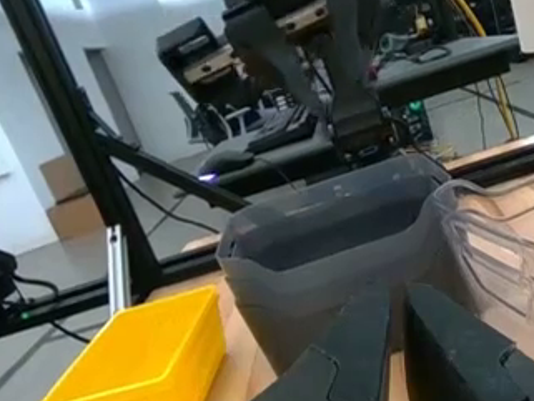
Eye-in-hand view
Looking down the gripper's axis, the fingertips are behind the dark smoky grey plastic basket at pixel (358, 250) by 282 mm.
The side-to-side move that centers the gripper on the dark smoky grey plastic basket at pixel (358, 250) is 4 mm to the left.
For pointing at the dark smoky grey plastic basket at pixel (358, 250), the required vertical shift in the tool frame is down.
